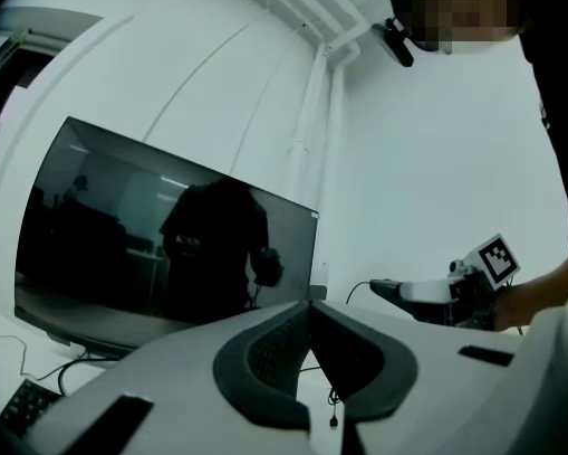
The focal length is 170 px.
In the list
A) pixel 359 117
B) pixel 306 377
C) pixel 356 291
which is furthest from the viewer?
pixel 359 117

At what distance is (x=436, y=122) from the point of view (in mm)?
596

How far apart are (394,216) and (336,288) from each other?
483 millimetres

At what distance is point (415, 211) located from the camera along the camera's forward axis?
644 millimetres

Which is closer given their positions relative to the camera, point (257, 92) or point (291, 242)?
point (291, 242)

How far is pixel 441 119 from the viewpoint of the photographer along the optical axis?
1.889ft

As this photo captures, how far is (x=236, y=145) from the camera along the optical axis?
23.59 inches

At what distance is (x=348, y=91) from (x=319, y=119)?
783 millimetres

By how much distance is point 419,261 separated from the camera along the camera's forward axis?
588mm

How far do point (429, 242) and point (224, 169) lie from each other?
879mm

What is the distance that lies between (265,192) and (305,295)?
0.270 metres

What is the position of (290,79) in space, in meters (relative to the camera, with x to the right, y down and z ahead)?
(0.009, -0.848, 0.784)

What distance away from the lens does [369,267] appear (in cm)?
77.1

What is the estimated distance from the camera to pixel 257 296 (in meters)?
0.345

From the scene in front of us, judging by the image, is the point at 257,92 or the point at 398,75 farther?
the point at 398,75

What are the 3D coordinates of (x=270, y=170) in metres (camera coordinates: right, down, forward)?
(-0.058, -0.234, 0.676)

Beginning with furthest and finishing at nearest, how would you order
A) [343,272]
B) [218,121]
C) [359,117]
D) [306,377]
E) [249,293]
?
[359,117], [343,272], [218,121], [306,377], [249,293]

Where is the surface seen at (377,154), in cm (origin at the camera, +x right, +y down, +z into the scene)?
(56.1, -44.9, 87.5)

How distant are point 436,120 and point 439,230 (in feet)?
2.112

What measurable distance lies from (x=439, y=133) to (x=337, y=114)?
60.4 centimetres

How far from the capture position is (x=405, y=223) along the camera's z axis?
2.210 feet

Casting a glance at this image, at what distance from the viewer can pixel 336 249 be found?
2.804ft

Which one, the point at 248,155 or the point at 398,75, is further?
the point at 398,75
